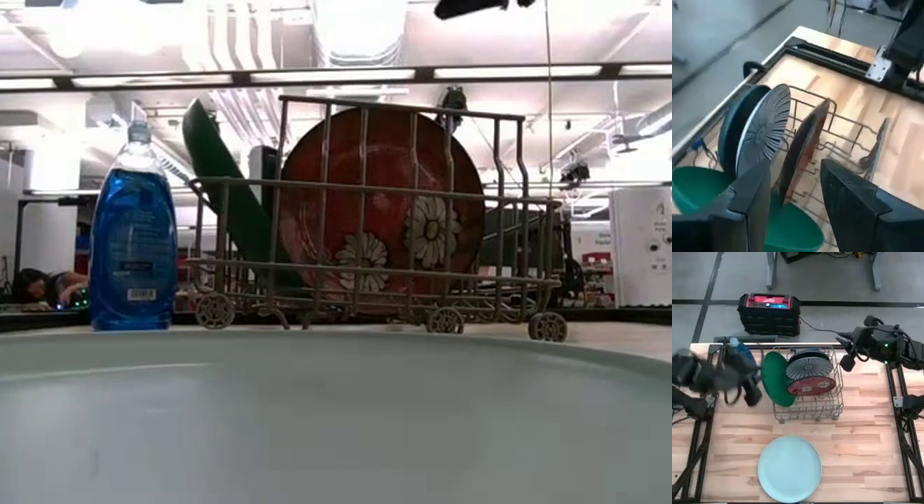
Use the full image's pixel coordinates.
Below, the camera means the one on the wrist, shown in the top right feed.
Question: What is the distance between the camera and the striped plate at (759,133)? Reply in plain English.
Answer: I'd estimate 43.5 centimeters.

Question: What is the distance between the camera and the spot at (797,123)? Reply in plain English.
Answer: Maybe 61.3 centimeters.

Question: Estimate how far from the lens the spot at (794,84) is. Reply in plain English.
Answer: That's 70.6 centimeters.

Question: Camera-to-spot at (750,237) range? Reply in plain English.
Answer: Approximately 6.1 centimeters.

